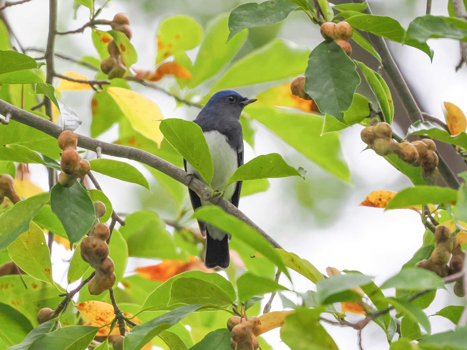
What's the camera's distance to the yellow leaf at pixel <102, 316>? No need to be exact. ~0.55m
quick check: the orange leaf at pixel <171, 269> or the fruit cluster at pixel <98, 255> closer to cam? the fruit cluster
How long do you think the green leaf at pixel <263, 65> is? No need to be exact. ~0.11m
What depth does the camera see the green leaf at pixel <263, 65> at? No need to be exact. ~0.69m
